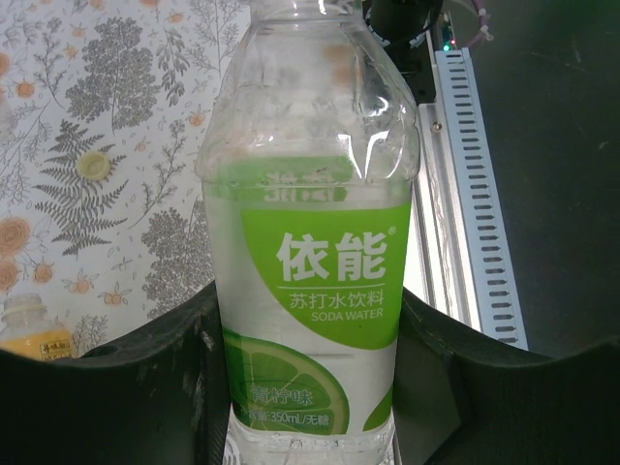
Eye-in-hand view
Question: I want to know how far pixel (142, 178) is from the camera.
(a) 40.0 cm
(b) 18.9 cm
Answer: a

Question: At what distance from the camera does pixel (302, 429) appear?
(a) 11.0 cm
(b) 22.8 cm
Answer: a

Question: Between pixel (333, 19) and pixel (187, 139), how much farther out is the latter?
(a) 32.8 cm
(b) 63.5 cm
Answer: a

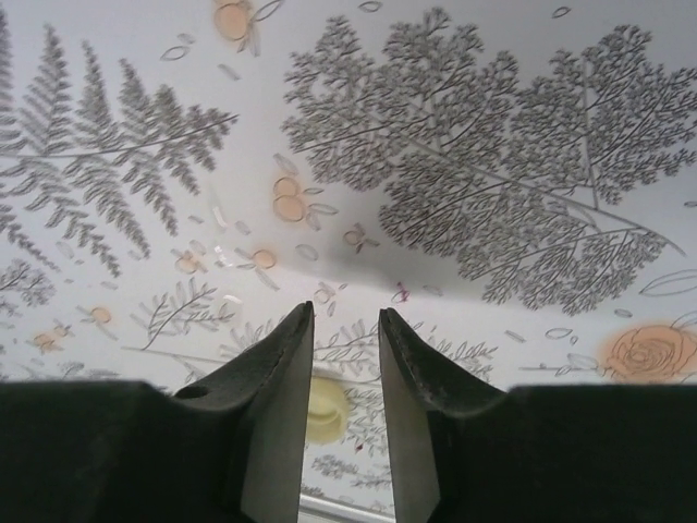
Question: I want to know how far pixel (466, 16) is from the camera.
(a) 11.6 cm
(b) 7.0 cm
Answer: a

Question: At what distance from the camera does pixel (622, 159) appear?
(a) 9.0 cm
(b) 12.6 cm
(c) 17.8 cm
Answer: b

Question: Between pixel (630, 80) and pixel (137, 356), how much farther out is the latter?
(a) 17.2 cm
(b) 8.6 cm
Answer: b

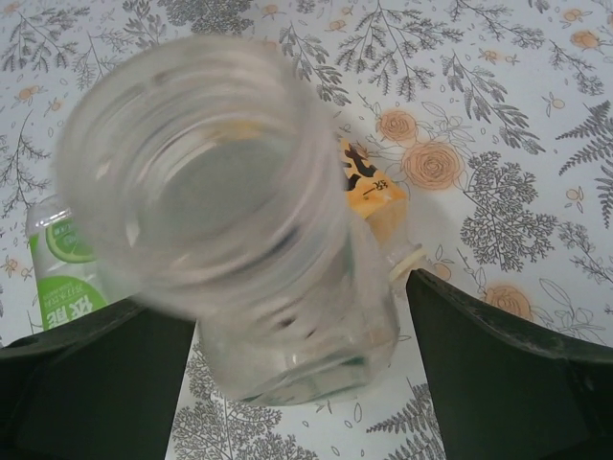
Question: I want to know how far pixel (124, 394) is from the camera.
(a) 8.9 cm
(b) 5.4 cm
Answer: a

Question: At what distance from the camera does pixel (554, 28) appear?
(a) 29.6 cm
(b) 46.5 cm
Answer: a

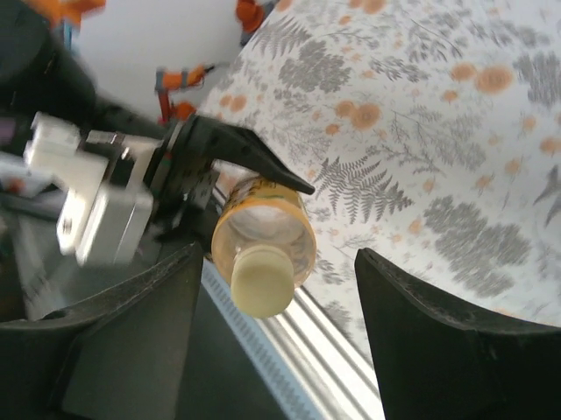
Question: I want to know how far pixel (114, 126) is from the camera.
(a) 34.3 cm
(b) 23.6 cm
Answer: b

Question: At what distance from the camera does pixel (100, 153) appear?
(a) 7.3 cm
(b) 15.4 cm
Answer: b

